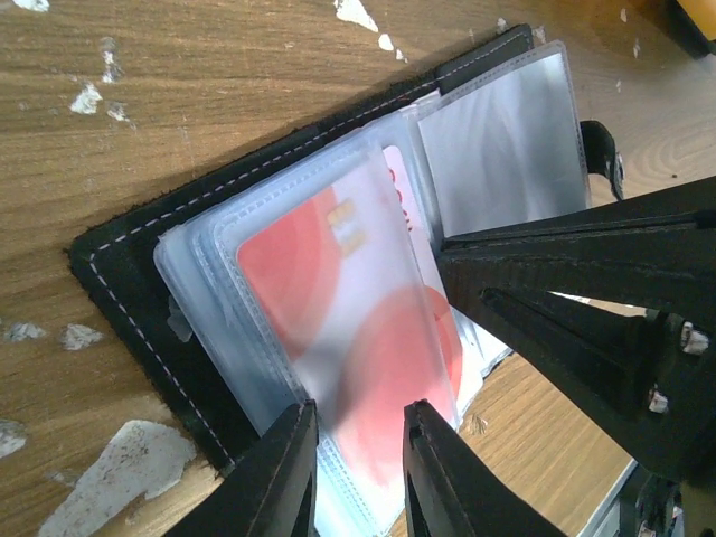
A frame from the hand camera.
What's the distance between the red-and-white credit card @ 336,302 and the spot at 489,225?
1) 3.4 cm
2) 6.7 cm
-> 2
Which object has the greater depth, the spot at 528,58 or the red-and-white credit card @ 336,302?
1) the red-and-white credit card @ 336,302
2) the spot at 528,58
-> 2
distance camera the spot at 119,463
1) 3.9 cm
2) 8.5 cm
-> 2
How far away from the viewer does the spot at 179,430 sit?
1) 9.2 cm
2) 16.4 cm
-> 1
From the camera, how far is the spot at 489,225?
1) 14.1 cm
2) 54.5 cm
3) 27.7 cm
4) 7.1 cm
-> 1
